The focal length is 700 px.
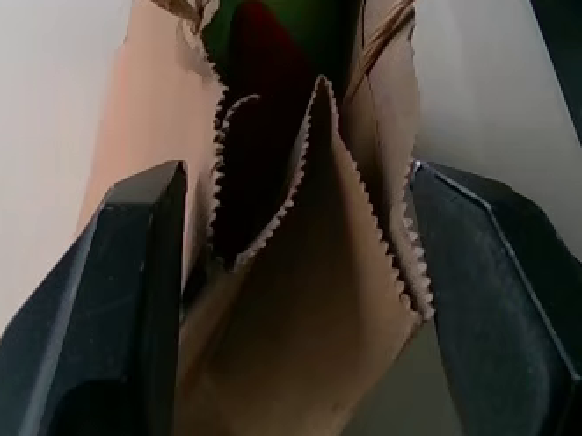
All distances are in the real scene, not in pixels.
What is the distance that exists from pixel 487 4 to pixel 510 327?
0.305 m

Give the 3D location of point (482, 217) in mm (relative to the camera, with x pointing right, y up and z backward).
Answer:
(21, 0, -79)

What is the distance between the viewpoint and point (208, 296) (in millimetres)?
88

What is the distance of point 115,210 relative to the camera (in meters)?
0.076

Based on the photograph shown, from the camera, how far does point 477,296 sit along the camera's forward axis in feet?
0.257

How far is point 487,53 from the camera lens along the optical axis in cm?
32.0

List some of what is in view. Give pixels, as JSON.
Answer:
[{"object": "green plush toy", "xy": [273, 7]}]

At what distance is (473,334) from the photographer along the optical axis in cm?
7.9

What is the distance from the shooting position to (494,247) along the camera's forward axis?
2.98 inches

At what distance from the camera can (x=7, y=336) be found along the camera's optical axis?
66 mm

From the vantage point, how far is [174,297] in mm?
82

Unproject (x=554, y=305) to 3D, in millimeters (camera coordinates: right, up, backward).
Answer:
(25, -8, -68)

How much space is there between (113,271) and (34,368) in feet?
0.039
